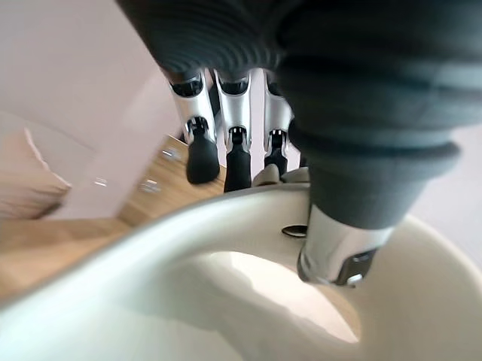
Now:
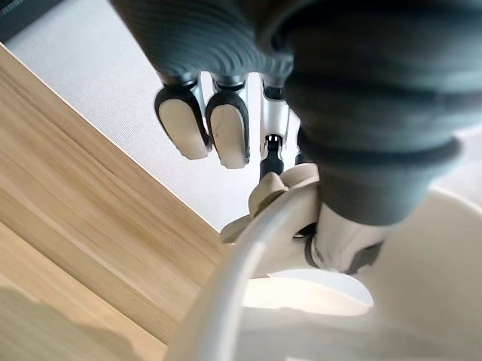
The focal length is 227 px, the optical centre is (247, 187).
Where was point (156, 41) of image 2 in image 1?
on the gripper
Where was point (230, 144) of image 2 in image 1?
moved
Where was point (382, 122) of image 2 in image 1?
on the gripper
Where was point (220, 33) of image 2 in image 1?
on the gripper
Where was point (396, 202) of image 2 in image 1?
on the gripper
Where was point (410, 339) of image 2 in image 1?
out of view
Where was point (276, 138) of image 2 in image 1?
moved
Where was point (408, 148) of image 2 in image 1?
on the gripper
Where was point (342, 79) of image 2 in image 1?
on the gripper
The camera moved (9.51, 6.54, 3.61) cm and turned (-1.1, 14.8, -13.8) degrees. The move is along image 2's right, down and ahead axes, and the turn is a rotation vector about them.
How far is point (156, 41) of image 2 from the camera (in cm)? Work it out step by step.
Match in image 1: it moves with the camera, so can't triangulate
Estimated depth ≈ 6.7 cm
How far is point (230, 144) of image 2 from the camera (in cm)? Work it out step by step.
Match in image 1: it moved, so can't triangulate
Estimated depth ≈ 10.3 cm
